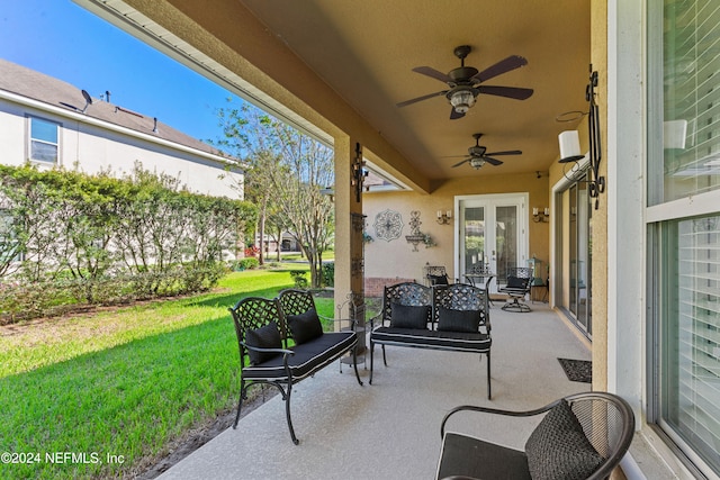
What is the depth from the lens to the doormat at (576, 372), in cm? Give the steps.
Edges: (557, 361), (592, 364)
True span across the line of sight: about 37.1 cm
Span in the image = sqrt((592 - 557)^2 + (364 - 361)^2) = 35 px
Focal length: about 340 px
Distance = focal length * true span / span in the image = 340 * 37.1 / 35 = 360.4 cm
